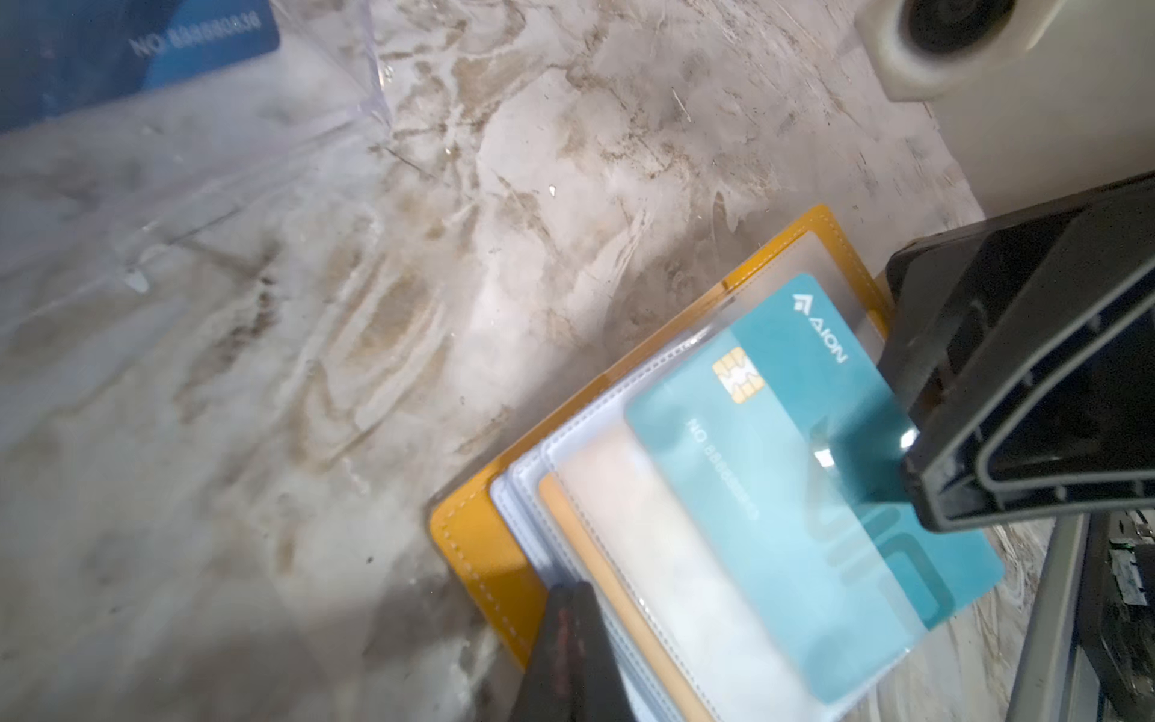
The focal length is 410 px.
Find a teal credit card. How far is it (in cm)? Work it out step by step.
Pixel: (776, 432)
Edges: (718, 557), (913, 427)
Apparent size = √((913 - 718)² + (557 - 427)²) = 234 px
True size ≈ 5.6 cm
Distance = focal length · true size / apparent size = 410 · 5.6 / 234 = 9.8 cm
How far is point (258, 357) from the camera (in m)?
0.09
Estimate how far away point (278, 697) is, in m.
0.07
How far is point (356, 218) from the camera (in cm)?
10.6
